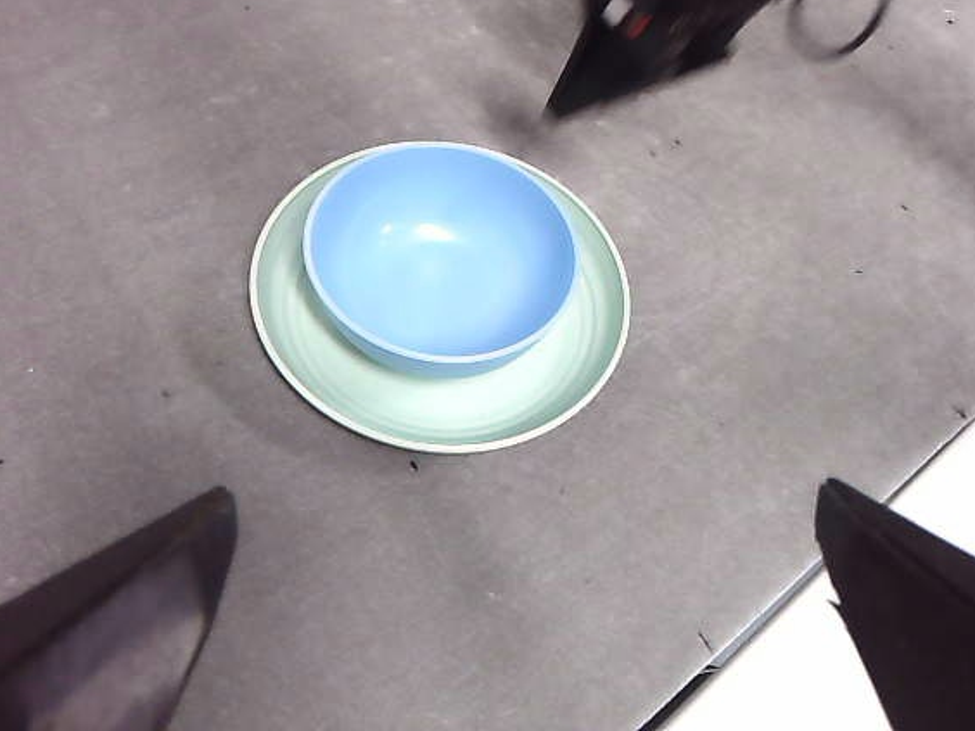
Width across the bowl at <438, 251>, please.
14.0 cm
